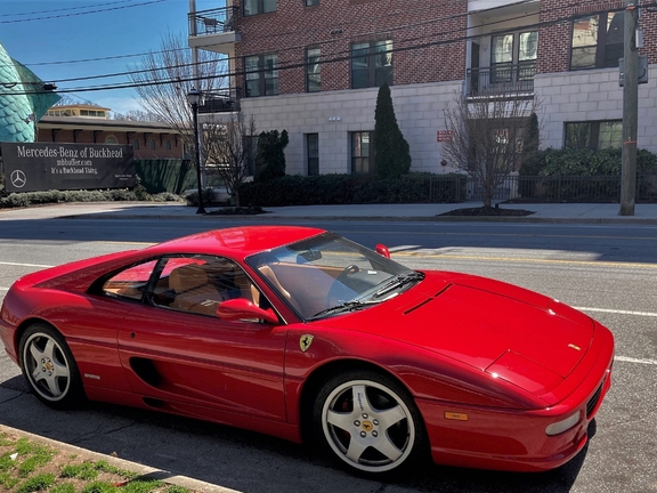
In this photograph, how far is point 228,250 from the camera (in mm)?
4167

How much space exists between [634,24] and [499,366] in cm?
1579

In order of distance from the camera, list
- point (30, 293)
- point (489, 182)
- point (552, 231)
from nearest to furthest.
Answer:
point (30, 293) → point (552, 231) → point (489, 182)

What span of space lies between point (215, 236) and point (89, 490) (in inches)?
78.0

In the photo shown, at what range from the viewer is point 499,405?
297 cm

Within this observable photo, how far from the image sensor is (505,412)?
9.70ft

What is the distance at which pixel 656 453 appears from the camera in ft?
11.8

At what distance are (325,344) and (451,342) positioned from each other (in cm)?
68

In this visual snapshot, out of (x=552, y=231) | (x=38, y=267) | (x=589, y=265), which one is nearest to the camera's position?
(x=589, y=265)

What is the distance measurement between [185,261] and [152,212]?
21.9m

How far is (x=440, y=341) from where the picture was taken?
3.31 metres

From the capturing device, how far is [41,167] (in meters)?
33.0

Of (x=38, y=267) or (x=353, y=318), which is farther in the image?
(x=38, y=267)

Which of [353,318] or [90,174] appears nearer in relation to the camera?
[353,318]

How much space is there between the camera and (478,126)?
705 inches

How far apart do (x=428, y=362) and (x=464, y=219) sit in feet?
50.5

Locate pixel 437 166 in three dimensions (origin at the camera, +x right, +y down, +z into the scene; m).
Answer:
(4.71, -3.48, 26.91)

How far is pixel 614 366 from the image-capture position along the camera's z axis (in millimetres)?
4928

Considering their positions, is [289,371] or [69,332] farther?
[69,332]

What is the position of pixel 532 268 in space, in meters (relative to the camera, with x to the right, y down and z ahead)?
(3.03, 0.33, 9.27)

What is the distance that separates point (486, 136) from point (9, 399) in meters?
15.4

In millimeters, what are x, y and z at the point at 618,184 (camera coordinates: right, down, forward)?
(9690, -2076, 20846)

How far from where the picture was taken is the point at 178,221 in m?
21.8
